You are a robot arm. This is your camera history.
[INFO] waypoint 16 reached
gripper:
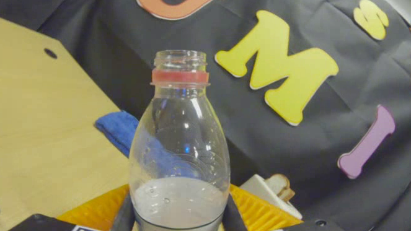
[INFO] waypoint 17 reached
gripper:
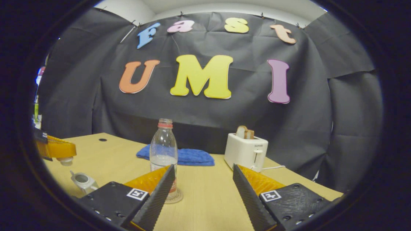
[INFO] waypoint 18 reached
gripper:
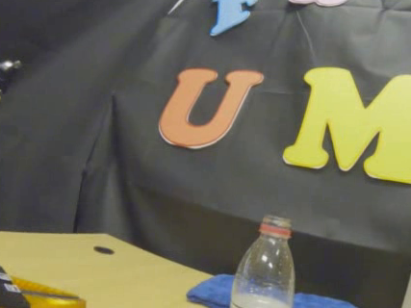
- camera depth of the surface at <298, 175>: 72 centimetres.
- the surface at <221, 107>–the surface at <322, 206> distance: 47 centimetres.
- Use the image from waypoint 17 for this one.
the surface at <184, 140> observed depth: 66 centimetres.
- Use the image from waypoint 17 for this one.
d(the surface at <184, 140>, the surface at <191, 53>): 64 centimetres.
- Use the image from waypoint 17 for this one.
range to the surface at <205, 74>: 65 centimetres.
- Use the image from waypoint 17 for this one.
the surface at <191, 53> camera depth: 68 centimetres.
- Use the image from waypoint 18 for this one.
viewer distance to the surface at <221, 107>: 94 centimetres.
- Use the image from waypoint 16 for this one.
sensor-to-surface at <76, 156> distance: 29 centimetres.
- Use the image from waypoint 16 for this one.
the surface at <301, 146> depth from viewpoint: 57 centimetres.
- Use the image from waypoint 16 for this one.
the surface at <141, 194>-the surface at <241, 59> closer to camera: The surface at <141, 194>.
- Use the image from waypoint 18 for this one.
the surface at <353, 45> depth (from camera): 76 centimetres.
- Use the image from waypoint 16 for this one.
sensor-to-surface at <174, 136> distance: 10 centimetres.
